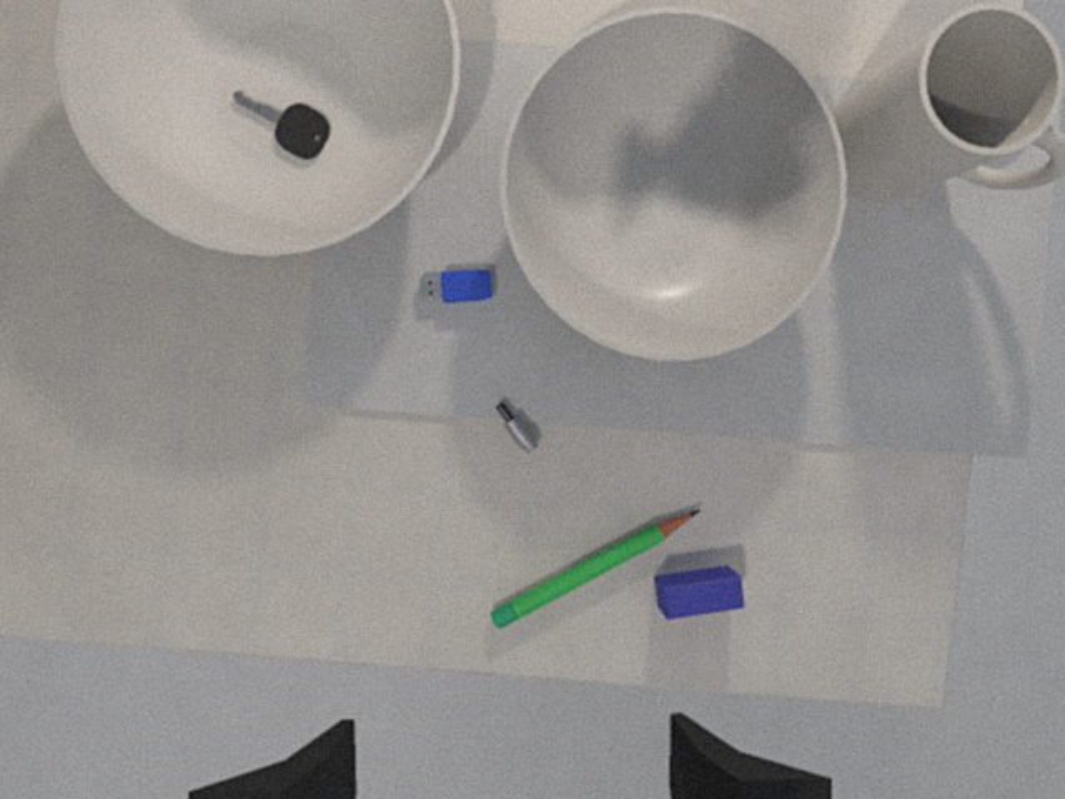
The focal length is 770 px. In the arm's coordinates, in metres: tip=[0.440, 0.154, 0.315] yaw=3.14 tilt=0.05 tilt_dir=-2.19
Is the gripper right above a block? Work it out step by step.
Block: at (699, 591)
Where the gripper would land: (497, 504)
Offset right in the image ≈ 0.109 m
Offset up in the image ≈ -0.045 m
Image right, in the arm's axes = (cos(yaw), sin(yaw)) = (cos(3.14), sin(3.14)) = (-1.000, 0.002)
Image up, in the arm's axes = (-sin(yaw), cos(yaw)) = (-0.002, -1.000)
Move = offset right · image right + offset up · image up = 0.109 · (-1.000, 0.002) + (-0.045) · (-0.002, -1.000) = (-0.109, 0.045) m
Target = tip + move = (0.440, 0.154) + (-0.109, 0.045) = (0.331, 0.199) m
Length of the move = √((-0.109)² + 0.045²) = 0.118 m
Lined up (within 0.02 m)? 0.118 ≥ 0.02, so no
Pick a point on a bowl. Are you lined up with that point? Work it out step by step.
Bowl: at (673, 183)
Where the gripper would land: (497, 504)
Offset right in the image ≈ 0.101 m
Offset up in the image ≈ 0.180 m
Image right, in the arm's axes = (cos(yaw), sin(yaw)) = (cos(3.14), sin(3.14)) = (-1.000, 0.002)
Image up, in the arm's axes = (-sin(yaw), cos(yaw)) = (-0.002, -1.000)
Move = offset right · image right + offset up · image up = 0.101 · (-1.000, 0.002) + 0.180 · (-0.002, -1.000) = (-0.101, -0.180) m
Target = tip + move = (0.440, 0.154) + (-0.101, -0.180) = (0.339, -0.026) m
Length of the move = √((-0.101)² + (-0.180)²) = 0.206 m
Lined up (within 0.02 m)? 0.206 ≥ 0.02, so no
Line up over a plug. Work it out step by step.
Plug: at (518, 428)
Where the gripper would land: (497, 504)
Offset right in the image ≈ 0.012 m
Offset up in the image ≈ 0.045 m
Image right, in the arm's axes = (cos(yaw), sin(yaw)) = (cos(3.14), sin(3.14)) = (-1.000, 0.002)
Image up, in the arm's axes = (-sin(yaw), cos(yaw)) = (-0.002, -1.000)
Move = offset right · image right + offset up · image up = 0.012 · (-1.000, 0.002) + 0.045 · (-0.002, -1.000) = (-0.012, -0.045) m
Target = tip + move = (0.440, 0.154) + (-0.012, -0.045) = (0.428, 0.109) m
Length of the move = √((-0.012)² + (-0.045)²) = 0.047 m
Lined up before moving (within 0.02 m)? 0.047 ≥ 0.02, so no
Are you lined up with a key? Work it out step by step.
Key: at (293, 127)
Where the gripper would land: (497, 504)
Offset right in the image ≈ -0.107 m
Offset up in the image ≈ 0.209 m
Image right, in the arm's axes = (cos(yaw), sin(yaw)) = (cos(3.14), sin(3.14)) = (-1.000, 0.002)
Image up, in the arm's axes = (-sin(yaw), cos(yaw)) = (-0.002, -1.000)
Move = offset right · image right + offset up · image up = -0.107 · (-1.000, 0.002) + 0.209 · (-0.002, -1.000) = (0.107, -0.209) m
Target = tip + move = (0.440, 0.154) + (0.107, -0.209) = (0.547, -0.055) m
Length of the move = √(0.107² + (-0.209)²) = 0.235 m
Lined up (within 0.02 m)? 0.235 ≥ 0.02, so no
